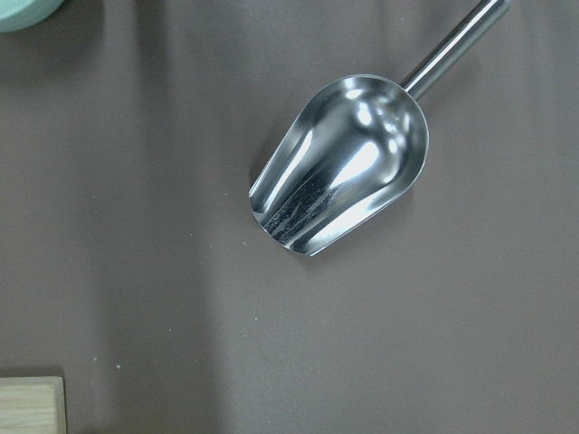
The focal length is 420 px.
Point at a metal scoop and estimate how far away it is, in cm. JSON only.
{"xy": [350, 154], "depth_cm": 31.9}
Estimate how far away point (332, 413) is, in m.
0.349
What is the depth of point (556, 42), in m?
0.350
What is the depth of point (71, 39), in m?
0.334
